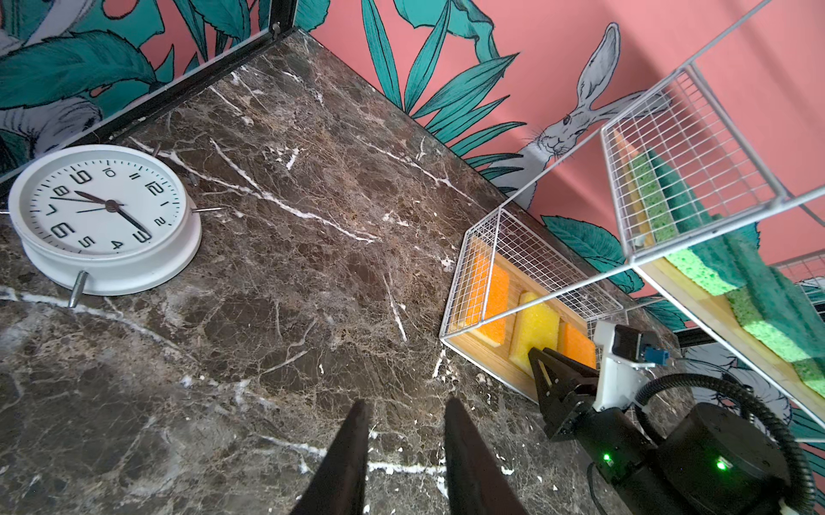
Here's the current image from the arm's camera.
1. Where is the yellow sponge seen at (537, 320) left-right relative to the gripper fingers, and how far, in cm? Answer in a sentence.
Measured sideways from the fingers, the position of the yellow sponge seen at (537, 320) is 22 cm right.
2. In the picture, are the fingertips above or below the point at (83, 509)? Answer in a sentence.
In the picture, the fingertips are above the point at (83, 509).
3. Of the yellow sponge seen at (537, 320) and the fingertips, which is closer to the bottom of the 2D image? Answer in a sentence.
The fingertips are closer to the bottom edge than the yellow sponge seen at (537, 320).
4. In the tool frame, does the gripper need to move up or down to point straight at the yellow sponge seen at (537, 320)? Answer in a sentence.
To aim directly at the yellow sponge seen at (537, 320), the end effector must shift, in its own frame, down.
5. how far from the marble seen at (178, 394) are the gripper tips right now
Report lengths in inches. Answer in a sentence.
From the end effector fingertips to the marble seen at (178, 394) it is 10 in.
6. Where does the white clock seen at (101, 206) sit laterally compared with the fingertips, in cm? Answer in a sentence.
With respect to the gripper tips, the lateral displacement of the white clock seen at (101, 206) is 24 cm left.
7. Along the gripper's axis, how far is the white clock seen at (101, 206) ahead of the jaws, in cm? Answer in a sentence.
To be level with the white clock seen at (101, 206), the gripper must still advance 16 cm.
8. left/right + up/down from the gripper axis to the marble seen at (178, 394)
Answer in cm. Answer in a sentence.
To line the gripper up with the marble seen at (178, 394) in its own frame, it should move 19 cm left and 12 cm down.
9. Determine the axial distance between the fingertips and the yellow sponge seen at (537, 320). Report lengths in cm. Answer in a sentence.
Measured along the approach axis, the fingertips are short of the yellow sponge seen at (537, 320) by 30 cm.
